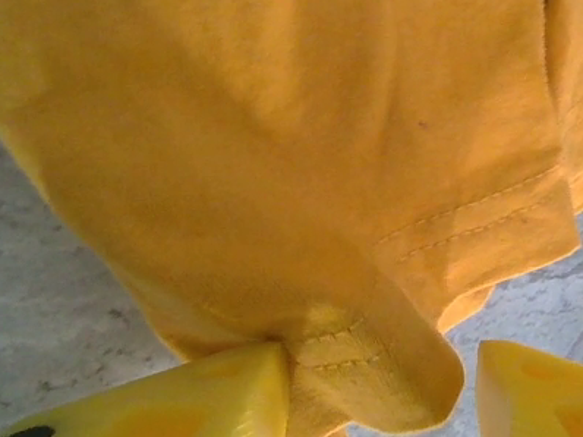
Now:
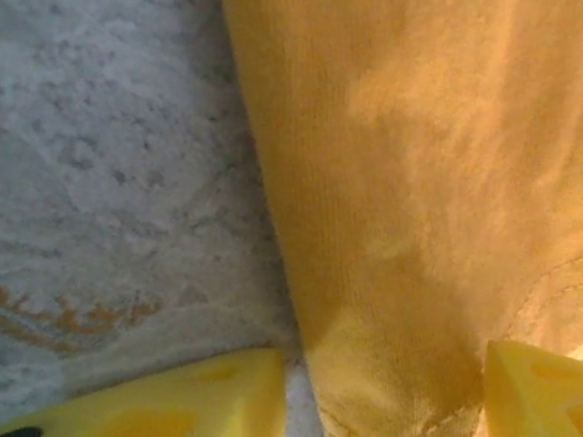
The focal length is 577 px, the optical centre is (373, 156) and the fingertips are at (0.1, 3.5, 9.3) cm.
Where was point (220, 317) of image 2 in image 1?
[14, 312]
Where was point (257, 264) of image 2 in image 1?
[49, 255]
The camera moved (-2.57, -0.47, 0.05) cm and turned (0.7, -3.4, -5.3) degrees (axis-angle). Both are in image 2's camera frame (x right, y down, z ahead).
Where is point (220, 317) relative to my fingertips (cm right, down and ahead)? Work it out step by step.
Match in image 1: (14, 312)
Lens distortion: small
Corrected for the turn = (14, 312) rotated by (-0.7, 3.4, 5.3) degrees = (46, 283)
Shift in x = 46 - 220 = -174 px
Pixels from centre = 46 - 373 = -327 px
Depth = (focal length * move right - pixels from centre * move ahead) / shift = (577 * (-2.57) - (-327) * 0.05) / (-174) = (-1482.89 - (-16.35)) / (-174) = -1466.54 / (-174) = 8.4 cm
Right of the camera = (x - centre x) * depth / focal length = (220 - 373) * 8.4 / 577 = -2.2 cm
Down from the camera = (y - centre y) * depth / focal length = (317 - 156) * 8.4 / 577 = 2.3 cm
From the fingertips = (right, down, depth) - fingertips = (-2.2, 2.3, 8.4) - (0.1, 3.5, 9.3) = (-2.3, -1.2, -0.9) cm
Is that point where the fingertips would close? maybe
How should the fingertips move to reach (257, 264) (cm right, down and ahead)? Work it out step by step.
Match in image 1: (49, 255)
Lens distortion: small
Corrected for the turn = (49, 255) rotated by (-0.7, 3.4, 5.3) degrees = (84, 231)
Shift in x = 84 - 257 = -173 px
Pixels from centre = 84 - 373 = -289 px
Depth = (focal length * move right - pixels from centre * move ahead) / shift = (577 * (-2.57) - (-289) * 0.05) / (-173) = (-1482.89 - (-14.45)) / (-173) = -1468.44 / (-173) = 8.5 cm
Right of the camera = (x - centre x) * depth / focal length = (257 - 373) * 8.5 / 577 = -1.7 cm
Down from the camera = (y - centre y) * depth / focal length = (264 - 156) * 8.5 / 577 = 1.6 cm
From the fingertips = (right, down, depth) - fingertips = (-1.7, 1.6, 8.5) - (0.1, 3.5, 9.3) = (-1.8, -1.9, -0.8) cm
Is that point where the fingertips would close? no
